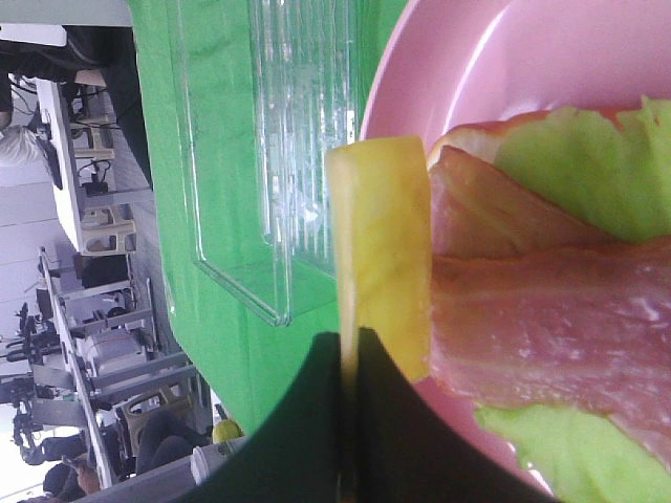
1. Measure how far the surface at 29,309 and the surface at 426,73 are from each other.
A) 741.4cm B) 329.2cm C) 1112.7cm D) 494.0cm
D) 494.0cm
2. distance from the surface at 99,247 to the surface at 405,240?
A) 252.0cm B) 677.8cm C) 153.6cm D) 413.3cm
D) 413.3cm
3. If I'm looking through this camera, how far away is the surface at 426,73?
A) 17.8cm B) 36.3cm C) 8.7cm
A) 17.8cm
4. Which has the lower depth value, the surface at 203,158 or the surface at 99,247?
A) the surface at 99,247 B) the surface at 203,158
B) the surface at 203,158
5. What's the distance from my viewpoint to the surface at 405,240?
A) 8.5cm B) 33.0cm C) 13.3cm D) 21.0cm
C) 13.3cm
